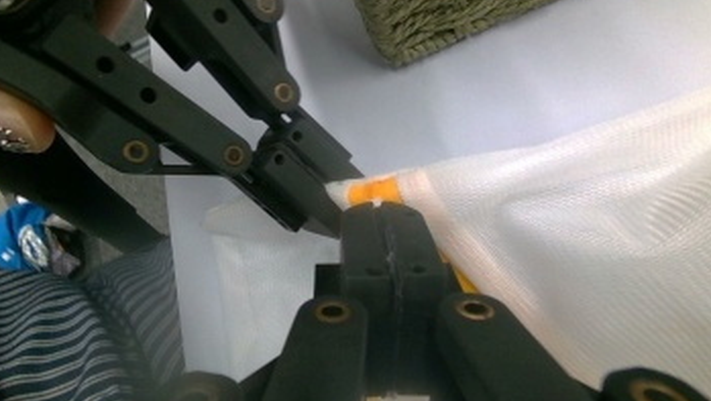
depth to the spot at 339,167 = 12.6cm
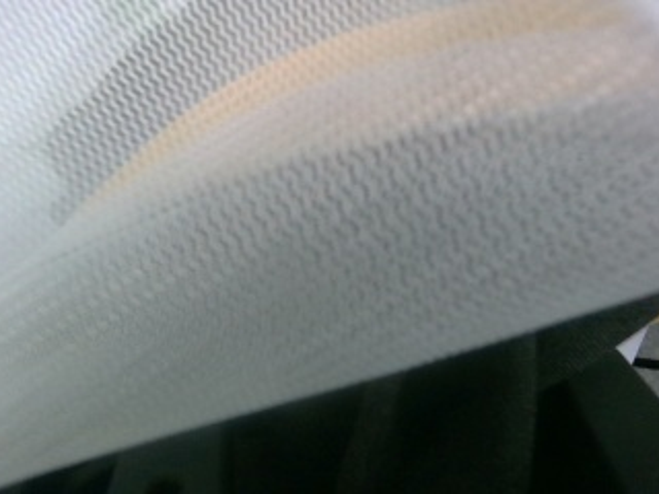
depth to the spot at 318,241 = 6.4cm
